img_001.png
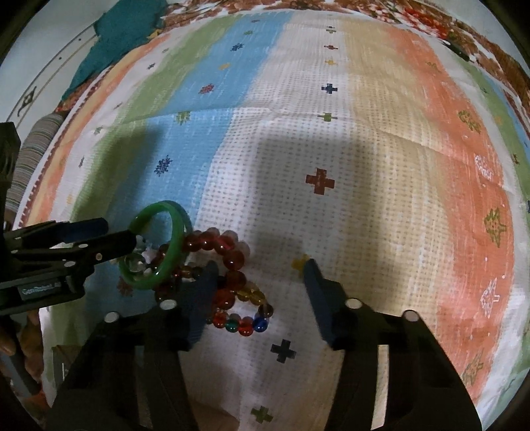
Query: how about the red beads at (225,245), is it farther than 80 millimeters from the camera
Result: Yes.
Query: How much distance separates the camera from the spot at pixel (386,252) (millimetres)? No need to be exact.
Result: 114 millimeters.
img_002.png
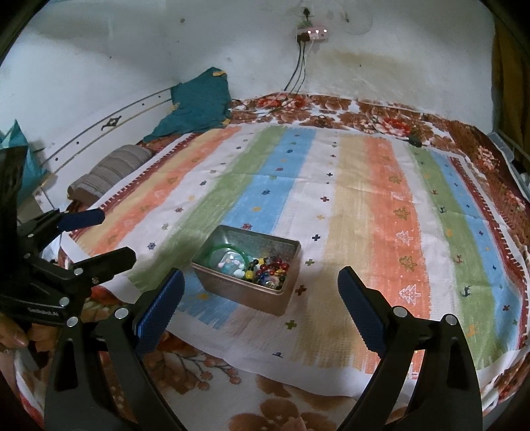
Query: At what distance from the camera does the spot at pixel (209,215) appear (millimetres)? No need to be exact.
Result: 450 millimeters.
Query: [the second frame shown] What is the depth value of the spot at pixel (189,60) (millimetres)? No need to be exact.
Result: 1019 millimeters.
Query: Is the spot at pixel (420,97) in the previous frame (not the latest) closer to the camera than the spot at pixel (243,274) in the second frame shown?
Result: Yes.
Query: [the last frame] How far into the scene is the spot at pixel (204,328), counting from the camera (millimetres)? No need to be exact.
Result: 241 millimeters.
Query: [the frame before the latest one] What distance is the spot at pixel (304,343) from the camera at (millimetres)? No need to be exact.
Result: 105 millimeters.
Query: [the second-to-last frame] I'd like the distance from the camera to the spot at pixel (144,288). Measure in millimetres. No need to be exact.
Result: 123 millimeters.
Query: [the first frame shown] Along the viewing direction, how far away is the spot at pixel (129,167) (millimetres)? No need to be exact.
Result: 182 millimeters.
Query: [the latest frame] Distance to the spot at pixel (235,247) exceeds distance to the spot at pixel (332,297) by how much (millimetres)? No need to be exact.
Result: 77 millimeters.
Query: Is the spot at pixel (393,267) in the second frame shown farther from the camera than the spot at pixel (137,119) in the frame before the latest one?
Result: Yes.
